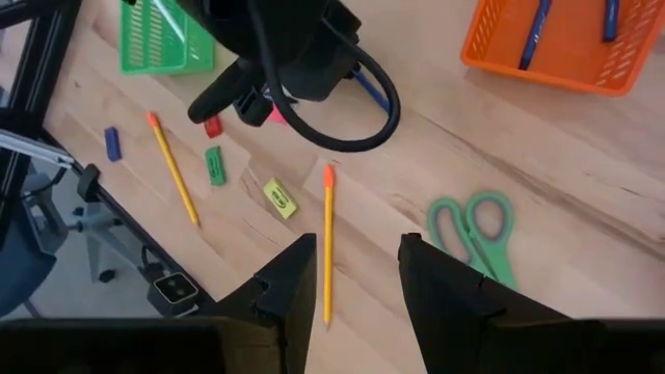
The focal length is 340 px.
> If the red eraser at x=215, y=133 were pushed straight away from the blue pen at x=527, y=56, which way would it move from the camera's view, right or left?
left
> If you counted objects on each side of the photo's vertical midline, which side's count, right or left, would include the scissors at x=485, y=247?
right
> If a person described the scissors at x=485, y=247 as being to the left of the red eraser at x=215, y=133 here, did they get it right?
no
> Cropping slivers off the image's lower edge, which object is lost sooner, the blue pen at x=527, y=56 or the red eraser at x=215, y=133?
the red eraser
> With y measured upward from the image's bottom edge, is the y of the red eraser at x=215, y=133 greater than the y of the scissors at x=485, y=247?
yes
